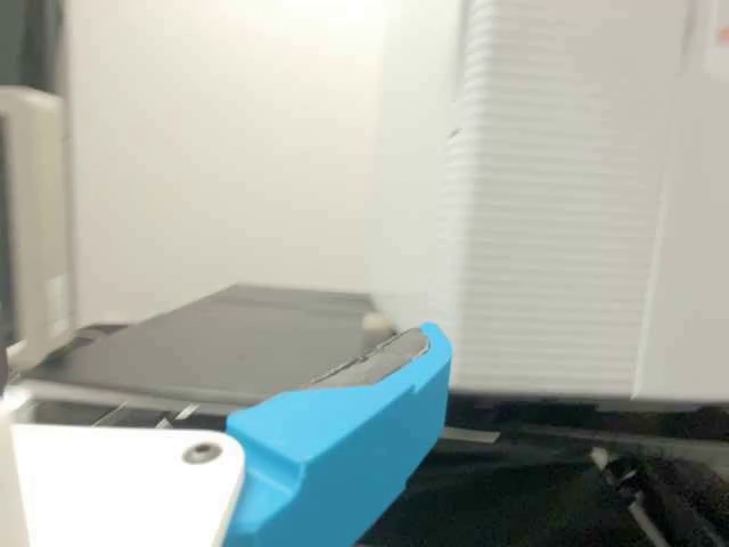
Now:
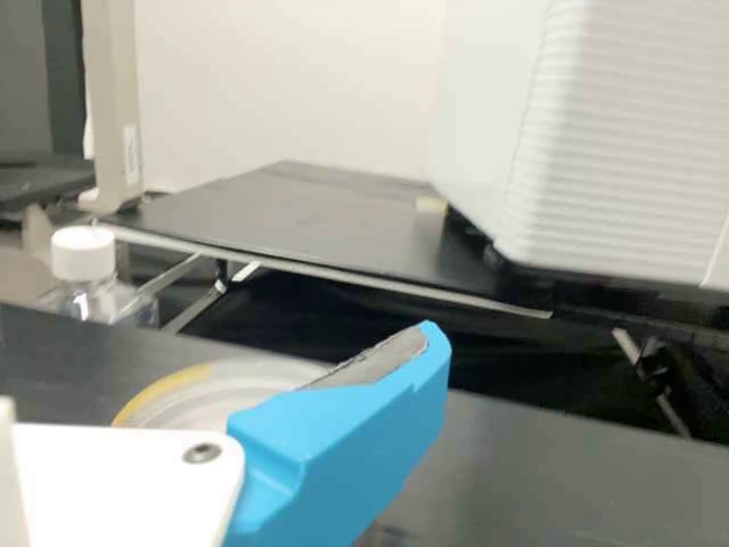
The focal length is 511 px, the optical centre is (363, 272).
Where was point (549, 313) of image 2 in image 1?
[496, 435]
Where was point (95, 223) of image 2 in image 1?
[17, 381]
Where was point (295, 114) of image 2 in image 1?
[246, 240]
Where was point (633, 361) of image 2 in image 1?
[601, 467]
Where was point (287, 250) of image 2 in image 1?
[220, 391]
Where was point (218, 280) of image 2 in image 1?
[163, 418]
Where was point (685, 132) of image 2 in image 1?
[585, 252]
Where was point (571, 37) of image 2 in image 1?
[464, 176]
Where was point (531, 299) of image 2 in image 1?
[475, 421]
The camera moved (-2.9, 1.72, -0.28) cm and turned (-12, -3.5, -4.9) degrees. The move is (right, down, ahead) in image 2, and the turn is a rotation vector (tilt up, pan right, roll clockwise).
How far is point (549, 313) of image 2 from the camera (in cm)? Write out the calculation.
Same point in image 1: (496, 435)
Lens distortion: small
Corrected for the turn = (496, 435) rotated by (12, 3.5, 4.9) degrees = (513, 336)
Disparity in x = 513 - 549 = -36 px
Pixels from centre = 513 - 363 = 150 px
Depth = (focal length · move right - pixels from centre · move ahead) / disparity = (511 · (-2.9) - 150 · (-0.28)) / (-36) = (-1481.9 - (-42)) / (-36) = -1439.9 / (-36) = 40.0 cm
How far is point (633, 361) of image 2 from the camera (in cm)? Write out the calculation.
Same point in image 1: (601, 467)
Lens distortion: small
Corrected for the turn = (601, 467) rotated by (12, 3.5, 4.9) degrees = (612, 376)
Disparity in x = 612 - 633 = -21 px
Pixels from centre = 612 - 363 = 249 px
Depth = (focal length · move right - pixels from centre · move ahead) / disparity = (511 · (-2.9) - 249 · (-0.28)) / (-21) = (-1481.9 - (-69.72)) / (-21) = -1412.18 / (-21) = 67.2 cm
